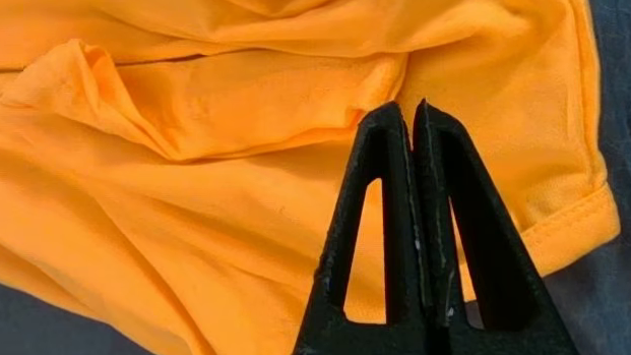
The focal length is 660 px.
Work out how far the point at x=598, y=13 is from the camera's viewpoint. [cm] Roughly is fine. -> 20
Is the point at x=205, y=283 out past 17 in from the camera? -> No
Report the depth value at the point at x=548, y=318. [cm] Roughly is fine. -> 8
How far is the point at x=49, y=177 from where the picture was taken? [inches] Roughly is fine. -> 11
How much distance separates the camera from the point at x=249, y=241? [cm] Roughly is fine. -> 25
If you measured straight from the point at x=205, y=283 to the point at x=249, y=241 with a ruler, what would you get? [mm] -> 25
